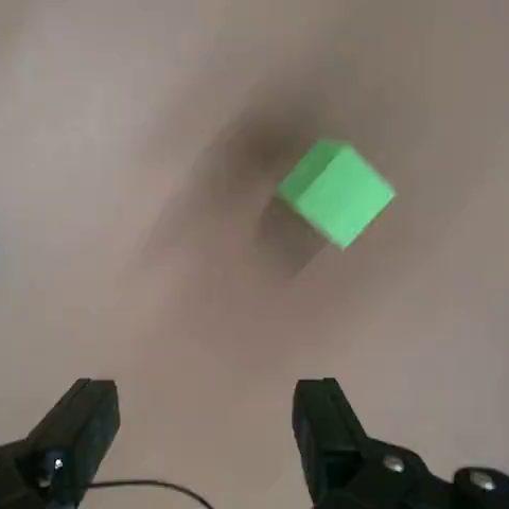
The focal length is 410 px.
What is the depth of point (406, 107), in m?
0.358
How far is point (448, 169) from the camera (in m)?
0.384
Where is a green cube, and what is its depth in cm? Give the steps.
Location: (335, 193)
Edge pixels: (302, 159), (370, 222)
Apparent span = √((370 − 302)² + (222 − 159)²) = 93 px
Real span ≈ 7.8 cm
Depth = focal length × real span / apparent span = 410 × 7.8 / 93 = 34.4 cm
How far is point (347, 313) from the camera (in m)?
0.426
